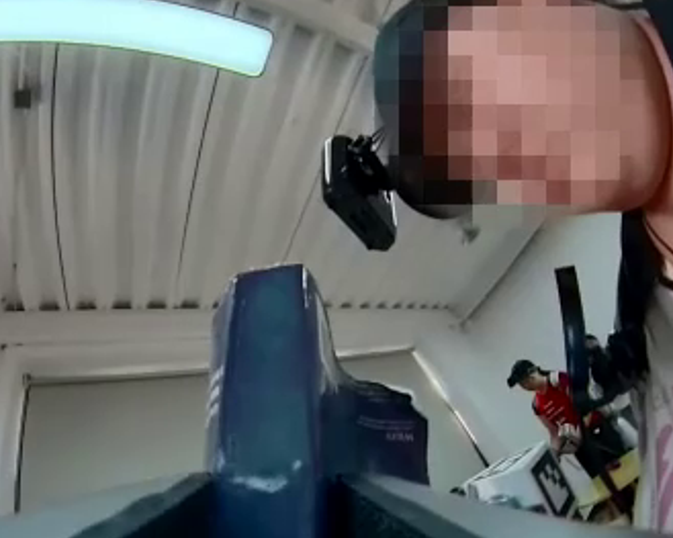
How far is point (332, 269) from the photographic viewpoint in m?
2.572

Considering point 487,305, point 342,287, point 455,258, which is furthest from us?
point 487,305

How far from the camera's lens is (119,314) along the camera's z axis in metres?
1.758

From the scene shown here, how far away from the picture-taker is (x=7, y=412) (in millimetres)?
933

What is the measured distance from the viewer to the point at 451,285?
3.704 meters

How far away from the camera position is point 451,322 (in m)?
4.063

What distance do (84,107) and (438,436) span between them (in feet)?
10.877

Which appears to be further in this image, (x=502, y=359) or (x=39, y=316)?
(x=502, y=359)

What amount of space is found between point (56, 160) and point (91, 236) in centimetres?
46.5

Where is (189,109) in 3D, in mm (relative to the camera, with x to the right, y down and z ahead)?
(-684, -819, 1391)

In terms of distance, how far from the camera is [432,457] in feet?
7.347

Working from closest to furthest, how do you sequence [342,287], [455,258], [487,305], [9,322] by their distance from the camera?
[9,322] → [342,287] → [455,258] → [487,305]

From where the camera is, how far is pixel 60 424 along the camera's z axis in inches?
46.73

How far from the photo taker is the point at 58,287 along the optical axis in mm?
1441

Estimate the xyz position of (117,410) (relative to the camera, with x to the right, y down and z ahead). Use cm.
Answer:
(-131.1, 82.8, 145.5)

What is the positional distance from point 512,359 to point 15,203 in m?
4.568

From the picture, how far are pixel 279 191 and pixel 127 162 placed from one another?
34.75 inches

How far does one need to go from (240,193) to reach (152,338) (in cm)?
110.7

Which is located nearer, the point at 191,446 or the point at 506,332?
the point at 191,446

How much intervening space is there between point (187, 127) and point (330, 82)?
0.804 meters

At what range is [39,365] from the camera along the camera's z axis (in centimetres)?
131.7

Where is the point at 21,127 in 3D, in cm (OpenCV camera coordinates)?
(-136.8, -74.2, 96.4)

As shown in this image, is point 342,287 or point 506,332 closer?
point 342,287
